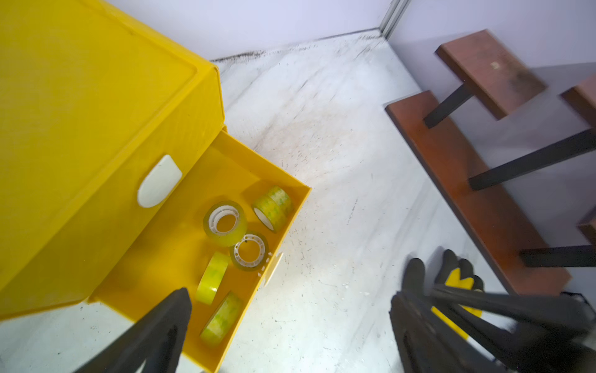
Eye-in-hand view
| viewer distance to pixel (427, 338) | 75 millimeters |
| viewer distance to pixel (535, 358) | 142 millimeters |
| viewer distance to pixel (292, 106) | 452 millimeters |
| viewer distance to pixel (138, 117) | 141 millimeters |
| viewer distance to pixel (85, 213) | 121 millimeters |
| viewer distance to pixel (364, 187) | 417 millimeters |
